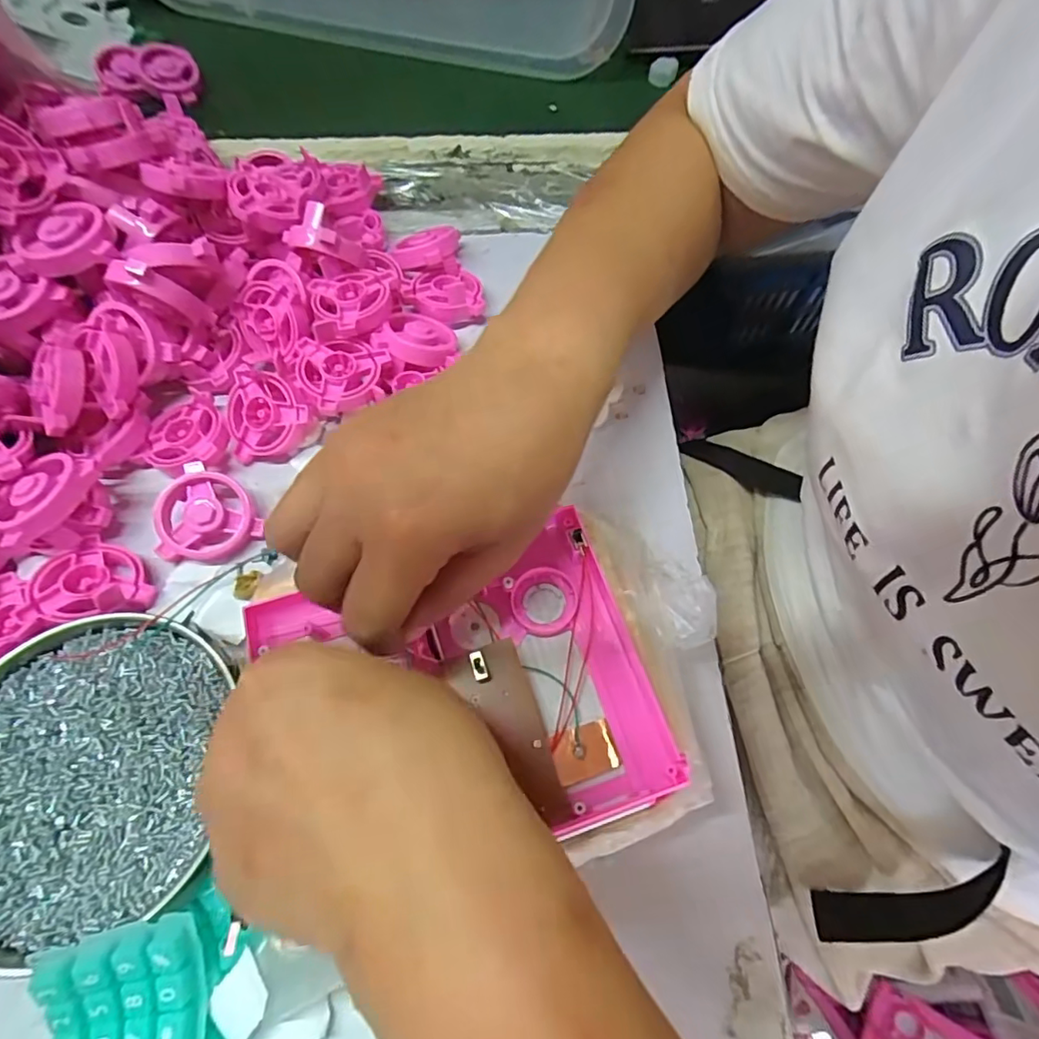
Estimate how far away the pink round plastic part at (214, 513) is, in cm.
31.0
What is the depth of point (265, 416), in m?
0.327
